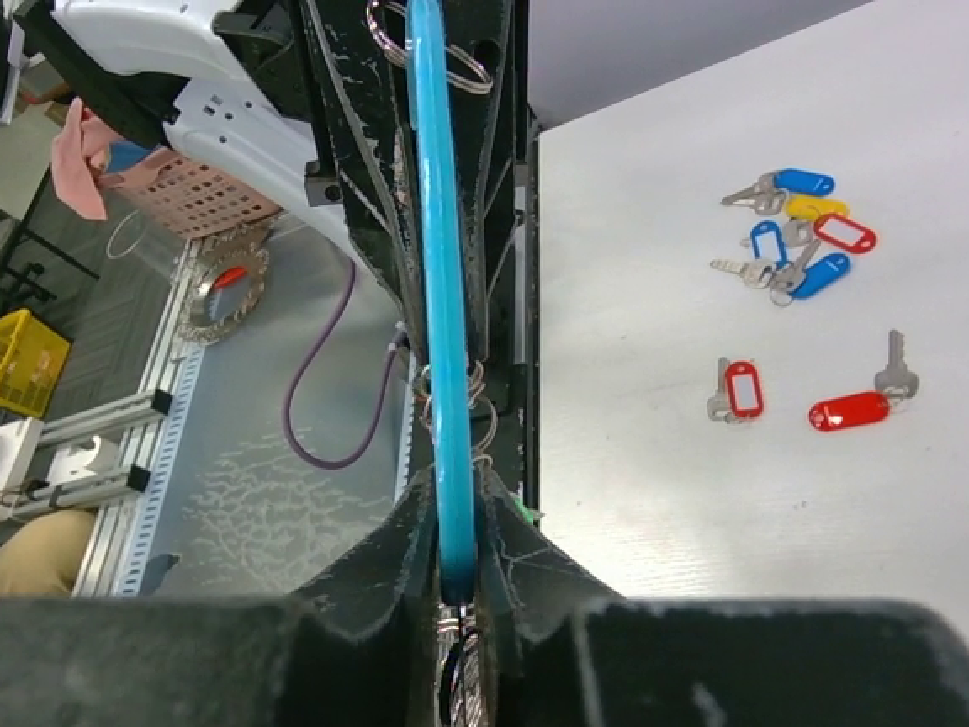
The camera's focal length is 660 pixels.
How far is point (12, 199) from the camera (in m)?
3.829
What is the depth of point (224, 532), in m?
0.692
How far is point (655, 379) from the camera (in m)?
0.529
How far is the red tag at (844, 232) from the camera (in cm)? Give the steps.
True size ≈ 4.6 cm
Opposite edges: (817, 220), (873, 246)
Size in pixels = √((873 - 817)² + (246 - 220)²) = 62 px
Distance from the camera = focal length · true size / size in pixels = 660 · 4.6 / 62 = 49.0 cm
